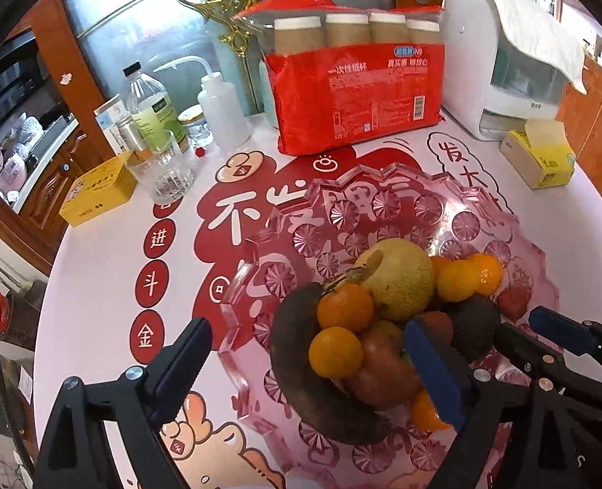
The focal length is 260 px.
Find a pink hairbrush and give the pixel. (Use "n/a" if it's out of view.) n/a
Roughly how far is pixel (x=256, y=391) from the long dark fruit at pixel (x=294, y=363) in the actual scene? (Use "n/a" if it's out of view.) 3.2 cm.
which is deeper the yellow-green pear or pixel (x=275, y=298)
(Use "n/a" if it's out of view.) Pixel (x=275, y=298).
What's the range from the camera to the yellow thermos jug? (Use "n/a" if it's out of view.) n/a
How much distance separates the camera from pixel (x=257, y=278)? 19.3 cm.
From the camera, how far is pixel (x=216, y=290)? 25.9 cm.
Locate a small yellow box and estimate the distance from the camera (cm). (Use "n/a" if it's out of view.) (x=95, y=188), 33.8 cm
